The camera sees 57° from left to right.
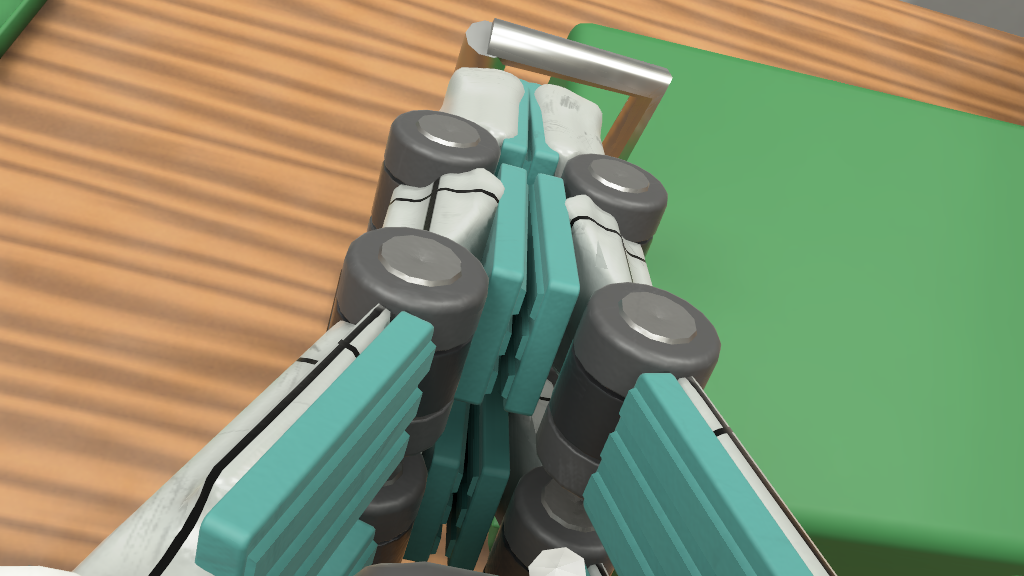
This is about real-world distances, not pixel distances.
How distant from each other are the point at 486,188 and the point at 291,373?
4.0 centimetres

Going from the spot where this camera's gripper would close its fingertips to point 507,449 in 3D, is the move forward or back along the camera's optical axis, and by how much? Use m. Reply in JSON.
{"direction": "back", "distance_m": 0.031}

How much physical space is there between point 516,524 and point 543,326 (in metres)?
0.025

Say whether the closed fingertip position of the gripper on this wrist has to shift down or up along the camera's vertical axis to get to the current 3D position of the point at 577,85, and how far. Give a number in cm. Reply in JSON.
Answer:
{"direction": "up", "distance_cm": 8.0}

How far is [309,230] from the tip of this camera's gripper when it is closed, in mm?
318

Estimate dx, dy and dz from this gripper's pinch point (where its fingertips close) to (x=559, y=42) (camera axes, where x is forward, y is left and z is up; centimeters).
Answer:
(11.7, -1.7, 6.5)

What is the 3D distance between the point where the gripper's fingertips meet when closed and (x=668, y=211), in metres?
0.232

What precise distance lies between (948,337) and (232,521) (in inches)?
14.54

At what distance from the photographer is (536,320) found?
0.103 metres

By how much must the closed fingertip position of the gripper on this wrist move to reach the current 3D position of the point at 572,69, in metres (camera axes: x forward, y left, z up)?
(0.117, -0.021, 0.057)

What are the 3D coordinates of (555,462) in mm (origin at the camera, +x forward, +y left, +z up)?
(103, -5, -19)

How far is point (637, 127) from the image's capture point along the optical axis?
0.932 ft

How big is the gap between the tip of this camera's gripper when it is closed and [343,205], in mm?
327

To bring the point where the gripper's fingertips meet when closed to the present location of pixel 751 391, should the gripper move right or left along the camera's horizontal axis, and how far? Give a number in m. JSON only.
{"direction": "right", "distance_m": 0.091}

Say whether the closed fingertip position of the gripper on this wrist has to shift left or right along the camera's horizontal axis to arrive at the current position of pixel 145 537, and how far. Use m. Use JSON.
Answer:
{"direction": "left", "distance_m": 0.022}

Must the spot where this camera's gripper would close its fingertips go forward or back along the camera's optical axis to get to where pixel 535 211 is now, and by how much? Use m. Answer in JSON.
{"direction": "back", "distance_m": 0.032}

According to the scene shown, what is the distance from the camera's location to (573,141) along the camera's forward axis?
0.437 feet

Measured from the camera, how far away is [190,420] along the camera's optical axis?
15.54 inches

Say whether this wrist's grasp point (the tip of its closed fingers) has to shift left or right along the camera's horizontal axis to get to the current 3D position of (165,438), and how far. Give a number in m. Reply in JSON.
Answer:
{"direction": "left", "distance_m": 0.140}

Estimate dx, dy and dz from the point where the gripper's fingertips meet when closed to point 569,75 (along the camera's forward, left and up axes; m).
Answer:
(0.118, -0.020, 0.056)
